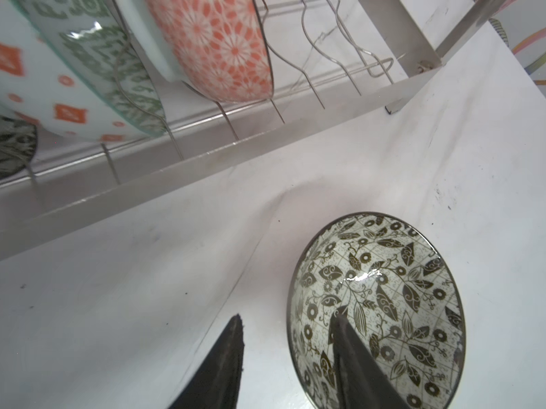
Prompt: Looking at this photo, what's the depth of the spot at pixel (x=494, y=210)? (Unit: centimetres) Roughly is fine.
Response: 24 centimetres.

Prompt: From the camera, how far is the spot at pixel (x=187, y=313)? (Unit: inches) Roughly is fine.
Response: 7 inches.

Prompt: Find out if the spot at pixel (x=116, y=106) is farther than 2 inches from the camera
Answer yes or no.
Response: Yes.

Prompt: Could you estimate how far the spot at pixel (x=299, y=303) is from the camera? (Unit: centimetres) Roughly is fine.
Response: 16 centimetres.

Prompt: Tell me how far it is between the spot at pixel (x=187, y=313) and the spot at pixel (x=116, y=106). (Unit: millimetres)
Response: 131 millimetres.

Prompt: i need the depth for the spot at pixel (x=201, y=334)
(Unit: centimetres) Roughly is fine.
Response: 17 centimetres.

